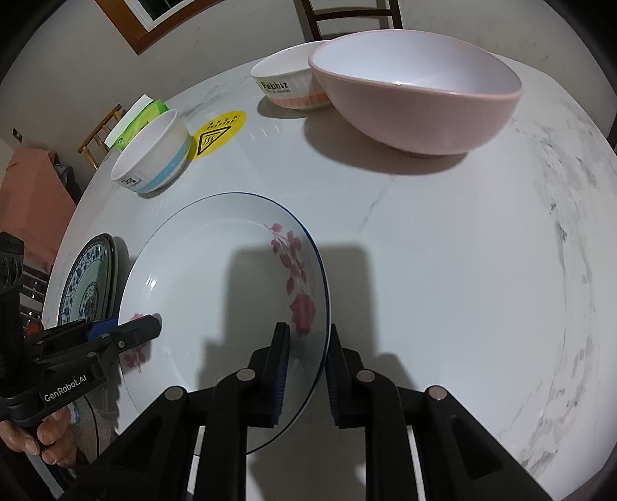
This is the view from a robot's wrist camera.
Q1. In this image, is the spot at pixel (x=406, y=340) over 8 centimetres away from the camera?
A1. yes

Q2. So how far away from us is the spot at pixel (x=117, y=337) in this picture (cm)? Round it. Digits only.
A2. 12

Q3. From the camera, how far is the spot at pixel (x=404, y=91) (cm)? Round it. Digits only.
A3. 8

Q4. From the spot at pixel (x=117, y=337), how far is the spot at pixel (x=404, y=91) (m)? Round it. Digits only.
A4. 0.22

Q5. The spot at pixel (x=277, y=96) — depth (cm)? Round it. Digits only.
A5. 19

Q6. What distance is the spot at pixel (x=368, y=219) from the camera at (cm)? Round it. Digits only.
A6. 15

